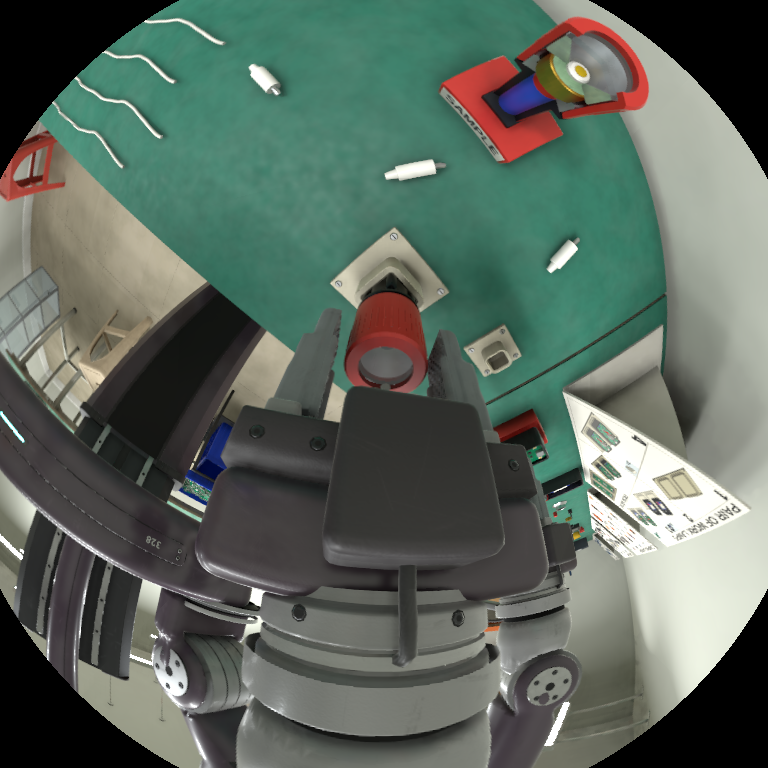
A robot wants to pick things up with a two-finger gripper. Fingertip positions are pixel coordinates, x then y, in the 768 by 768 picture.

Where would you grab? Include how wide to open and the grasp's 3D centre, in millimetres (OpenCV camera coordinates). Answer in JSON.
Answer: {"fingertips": [[408, 150], [421, 190]], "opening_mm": 34, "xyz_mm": [23, -160, 150]}

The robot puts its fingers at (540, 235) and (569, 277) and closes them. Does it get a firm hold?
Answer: Yes

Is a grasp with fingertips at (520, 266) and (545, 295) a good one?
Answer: No

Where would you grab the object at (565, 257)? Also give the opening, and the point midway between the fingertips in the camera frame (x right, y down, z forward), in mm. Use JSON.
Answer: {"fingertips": [[551, 240], [569, 263]], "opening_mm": 32, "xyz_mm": [161, -120, 180]}

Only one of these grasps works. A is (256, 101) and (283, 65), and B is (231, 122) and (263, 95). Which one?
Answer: A

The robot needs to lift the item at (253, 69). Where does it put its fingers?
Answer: [[250, 93], [286, 68]]

